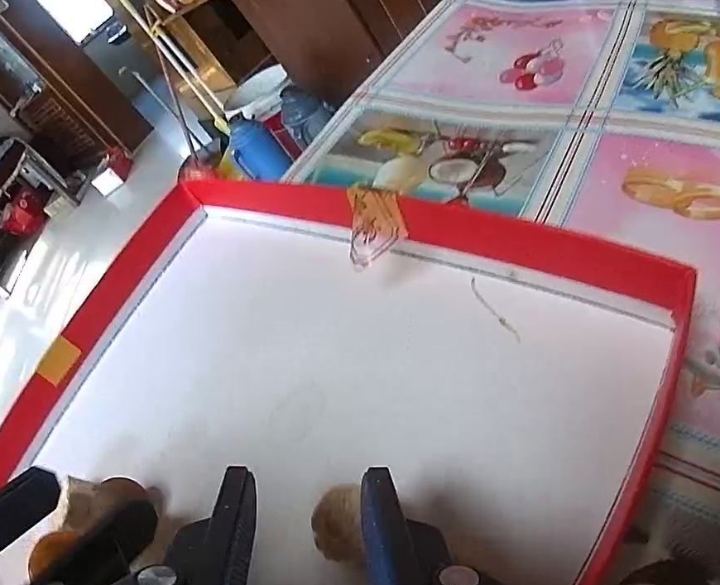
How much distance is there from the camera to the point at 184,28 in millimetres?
1704

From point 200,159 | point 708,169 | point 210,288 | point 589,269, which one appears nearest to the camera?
point 589,269

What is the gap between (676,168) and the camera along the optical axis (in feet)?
0.593

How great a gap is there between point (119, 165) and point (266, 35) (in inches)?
77.23

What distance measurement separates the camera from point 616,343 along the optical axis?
14.7cm

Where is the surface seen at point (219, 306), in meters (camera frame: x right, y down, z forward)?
(-0.066, 0.006, 0.236)

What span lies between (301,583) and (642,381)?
121 mm

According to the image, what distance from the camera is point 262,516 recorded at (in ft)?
0.517

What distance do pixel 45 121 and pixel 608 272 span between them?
432.5cm

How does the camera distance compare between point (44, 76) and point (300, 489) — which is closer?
point (300, 489)

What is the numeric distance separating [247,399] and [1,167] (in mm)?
3618

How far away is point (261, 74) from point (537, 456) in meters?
1.918

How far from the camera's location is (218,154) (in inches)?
84.60

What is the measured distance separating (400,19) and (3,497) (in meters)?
1.462

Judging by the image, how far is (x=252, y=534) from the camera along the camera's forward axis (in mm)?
98

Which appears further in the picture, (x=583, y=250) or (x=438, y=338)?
(x=438, y=338)

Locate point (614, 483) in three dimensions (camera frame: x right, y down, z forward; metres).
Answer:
(0.072, 0.050, 0.122)

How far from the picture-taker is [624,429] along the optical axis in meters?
0.130

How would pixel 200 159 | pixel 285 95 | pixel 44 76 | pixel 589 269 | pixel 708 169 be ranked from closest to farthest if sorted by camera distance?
pixel 589 269 < pixel 708 169 < pixel 285 95 < pixel 200 159 < pixel 44 76

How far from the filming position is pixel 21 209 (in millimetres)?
3274

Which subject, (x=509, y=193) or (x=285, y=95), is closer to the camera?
(x=509, y=193)

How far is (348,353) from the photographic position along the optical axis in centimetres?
18.9

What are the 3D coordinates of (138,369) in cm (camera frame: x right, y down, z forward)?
(-10.9, 3.7, 23.4)
